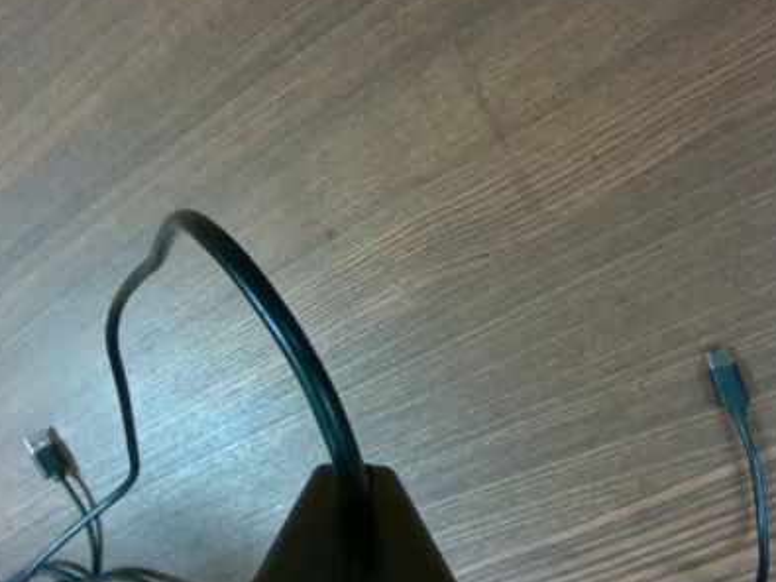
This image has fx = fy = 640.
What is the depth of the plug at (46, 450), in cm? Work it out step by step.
Actual size ≈ 3.2 cm
Edge pixels: (38, 433), (60, 479)
Size in the image = √((60 − 38)² + (479 − 433)²) = 51 px
Depth = focal length × actual size / size in the image = 640 × 3.2 / 51 = 40.2 cm
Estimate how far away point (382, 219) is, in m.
0.318
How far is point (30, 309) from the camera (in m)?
0.407
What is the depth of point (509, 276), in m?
0.292
